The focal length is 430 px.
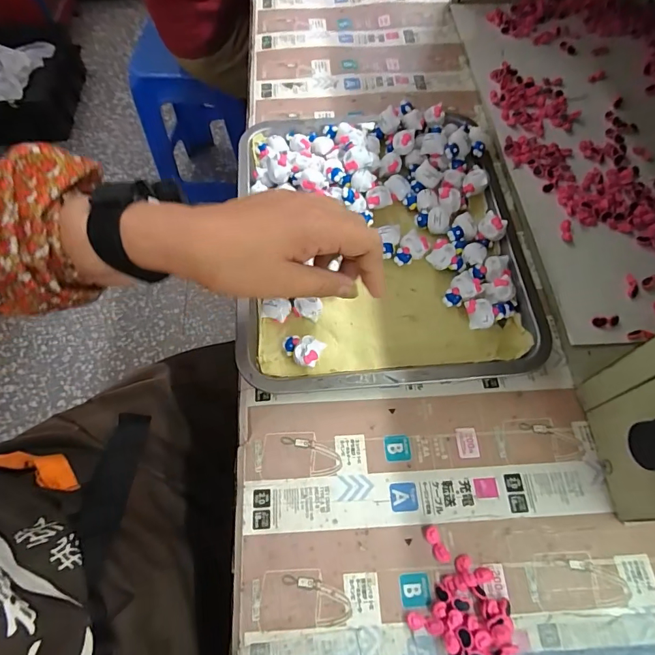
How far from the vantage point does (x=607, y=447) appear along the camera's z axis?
1.065 ft

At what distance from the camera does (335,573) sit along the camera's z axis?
30.2 centimetres

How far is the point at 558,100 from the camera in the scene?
50.4 cm

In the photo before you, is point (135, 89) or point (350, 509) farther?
point (135, 89)

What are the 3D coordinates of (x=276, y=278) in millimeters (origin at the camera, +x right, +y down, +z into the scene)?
(-33, -32, 278)

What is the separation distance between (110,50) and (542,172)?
6.702ft

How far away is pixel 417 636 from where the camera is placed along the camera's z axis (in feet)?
0.937

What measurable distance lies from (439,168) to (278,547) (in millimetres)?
387

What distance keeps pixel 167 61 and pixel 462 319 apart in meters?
0.997

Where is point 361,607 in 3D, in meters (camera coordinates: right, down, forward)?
(0.023, 0.190, 0.292)

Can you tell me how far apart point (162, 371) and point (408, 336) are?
0.983 feet

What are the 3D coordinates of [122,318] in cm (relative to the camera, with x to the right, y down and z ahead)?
(-58.5, -2.5, 123.0)

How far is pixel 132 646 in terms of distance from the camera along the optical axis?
0.958 feet

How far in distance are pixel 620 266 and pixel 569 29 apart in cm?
38.1

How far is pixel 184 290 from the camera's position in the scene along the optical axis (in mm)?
1263

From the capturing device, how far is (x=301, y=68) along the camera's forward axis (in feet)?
1.830

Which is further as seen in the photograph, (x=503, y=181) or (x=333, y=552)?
(x=503, y=181)

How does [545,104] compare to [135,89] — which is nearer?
[545,104]

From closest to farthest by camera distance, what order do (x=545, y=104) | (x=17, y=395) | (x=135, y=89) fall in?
(x=545, y=104), (x=135, y=89), (x=17, y=395)

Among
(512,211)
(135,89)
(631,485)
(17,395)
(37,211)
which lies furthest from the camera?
(17,395)

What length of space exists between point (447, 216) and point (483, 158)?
82 millimetres

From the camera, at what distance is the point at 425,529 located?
31.2 centimetres

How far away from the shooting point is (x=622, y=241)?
1.348 feet
